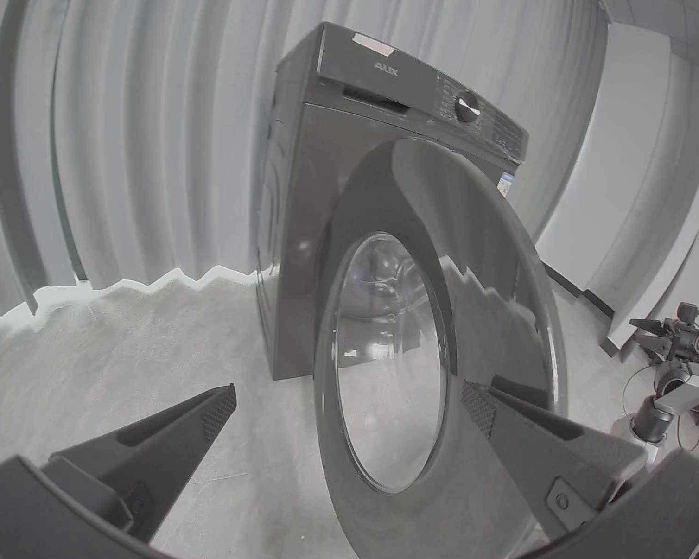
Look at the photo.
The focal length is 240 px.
Of the surface at (188, 381) and the surface at (484, 114), the shallower in depth is the surface at (484, 114).
The depth of the surface at (214, 111) is 60.5 cm.
Relative to the camera, the surface at (287, 282) sits at a depth of 46.3 cm.
The surface at (530, 168) appears at a camera distance of 142.5 cm.
The depth of the surface at (192, 198) is 72.8 cm.
From the lens, the surface at (299, 366) is about 66.8 cm away.
